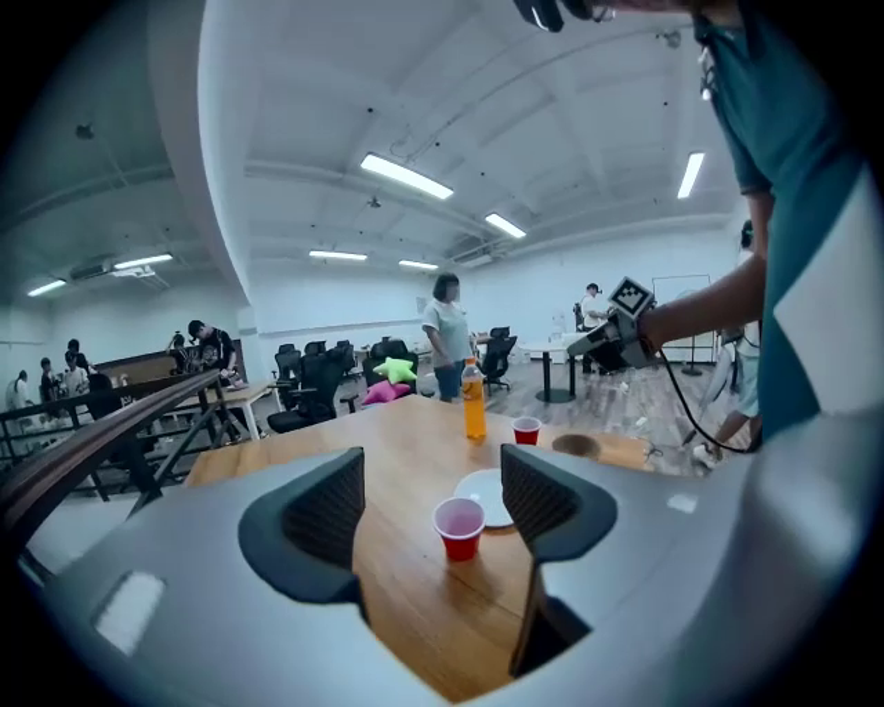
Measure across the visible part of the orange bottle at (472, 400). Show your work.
Physical size ≈ 24.7 cm
Edges: (470, 358), (475, 438)
Apparent size = √((475 - 470)² + (438 - 358)²) = 80 px
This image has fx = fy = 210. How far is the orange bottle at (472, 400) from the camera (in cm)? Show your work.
Distance from the camera = focal length · physical size / apparent size = 210 · 24.7 / 80 = 64.8 cm
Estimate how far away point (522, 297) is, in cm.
524.2
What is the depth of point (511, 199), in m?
3.728
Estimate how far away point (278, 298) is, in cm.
433.7
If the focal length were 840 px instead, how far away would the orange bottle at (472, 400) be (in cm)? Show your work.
Distance from the camera = focal length · physical size / apparent size = 840 · 24.7 / 80 = 259.4 cm
